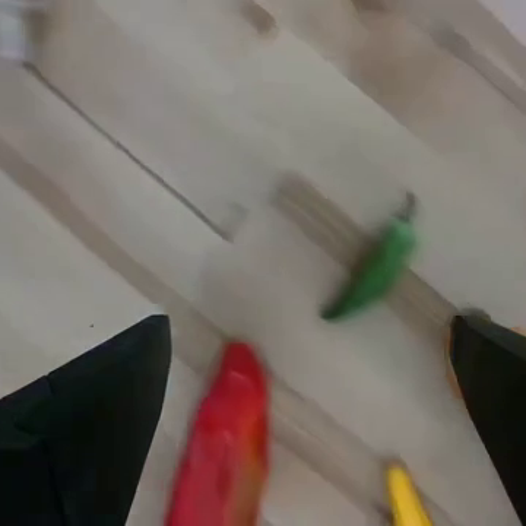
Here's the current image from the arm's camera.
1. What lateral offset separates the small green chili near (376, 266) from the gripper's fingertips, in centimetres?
3.0 to the right
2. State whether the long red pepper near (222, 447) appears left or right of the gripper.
left
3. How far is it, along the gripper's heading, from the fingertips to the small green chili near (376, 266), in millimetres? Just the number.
88
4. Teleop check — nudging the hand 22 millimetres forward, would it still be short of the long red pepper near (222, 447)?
yes
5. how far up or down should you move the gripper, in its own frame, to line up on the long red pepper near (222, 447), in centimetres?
8.1 down
